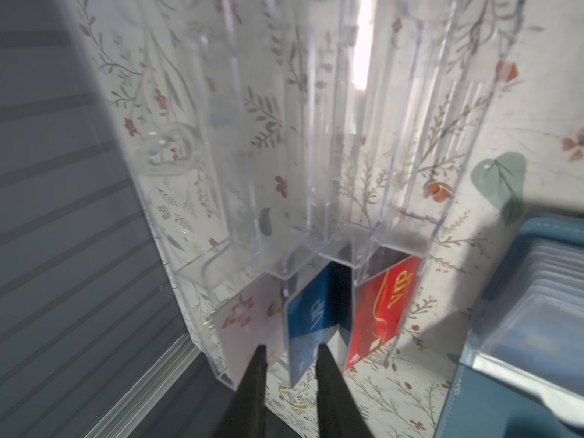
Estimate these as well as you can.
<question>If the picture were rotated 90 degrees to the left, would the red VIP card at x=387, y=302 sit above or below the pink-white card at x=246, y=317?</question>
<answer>above</answer>
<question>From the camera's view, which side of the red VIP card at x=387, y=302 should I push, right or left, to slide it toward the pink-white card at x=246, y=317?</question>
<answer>right</answer>
